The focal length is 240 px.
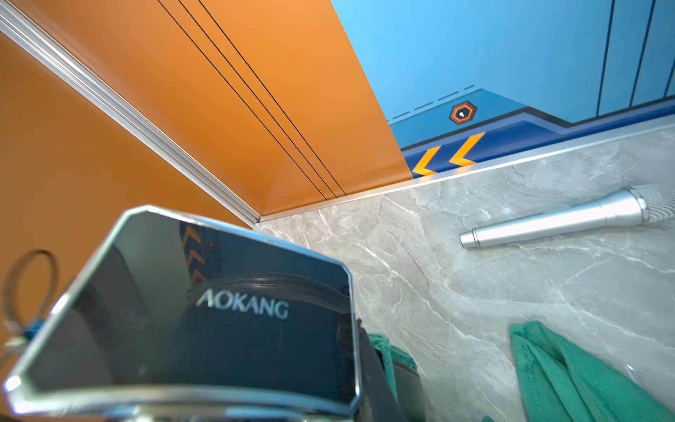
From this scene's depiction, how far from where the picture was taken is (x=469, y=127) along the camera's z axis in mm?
473

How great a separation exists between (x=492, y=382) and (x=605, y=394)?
3.97 inches

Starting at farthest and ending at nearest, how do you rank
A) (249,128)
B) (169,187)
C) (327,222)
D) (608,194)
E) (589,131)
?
(169,187), (327,222), (249,128), (589,131), (608,194)

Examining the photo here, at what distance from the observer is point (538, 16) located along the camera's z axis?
0.33 metres

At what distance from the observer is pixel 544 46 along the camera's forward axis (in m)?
0.35

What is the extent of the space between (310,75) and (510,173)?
1.388 feet

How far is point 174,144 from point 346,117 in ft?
1.76

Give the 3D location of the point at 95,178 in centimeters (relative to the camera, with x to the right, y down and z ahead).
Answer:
(-57.5, -6.1, 57.9)

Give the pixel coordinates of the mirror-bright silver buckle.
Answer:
(205,311)

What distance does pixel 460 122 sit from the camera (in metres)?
0.47

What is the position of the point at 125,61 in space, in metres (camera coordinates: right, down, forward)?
(-0.462, -0.303, 0.532)

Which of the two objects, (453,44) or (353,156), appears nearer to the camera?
(453,44)

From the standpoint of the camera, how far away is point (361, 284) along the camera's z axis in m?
0.49

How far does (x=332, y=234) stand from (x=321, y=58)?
1.228ft

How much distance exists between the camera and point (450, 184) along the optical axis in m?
0.51

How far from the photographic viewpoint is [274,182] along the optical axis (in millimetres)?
747

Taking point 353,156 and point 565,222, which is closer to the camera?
point 565,222

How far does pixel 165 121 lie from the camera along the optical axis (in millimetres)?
648
